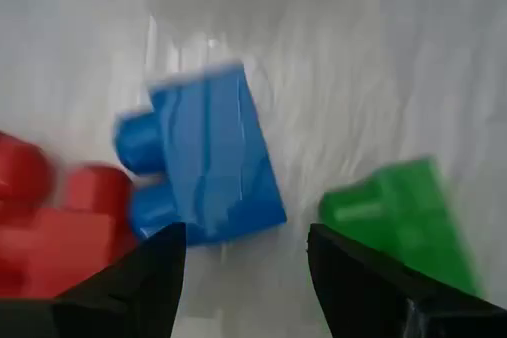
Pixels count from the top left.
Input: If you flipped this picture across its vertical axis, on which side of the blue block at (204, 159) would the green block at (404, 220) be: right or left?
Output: left
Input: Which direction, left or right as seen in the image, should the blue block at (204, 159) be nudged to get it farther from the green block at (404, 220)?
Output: left
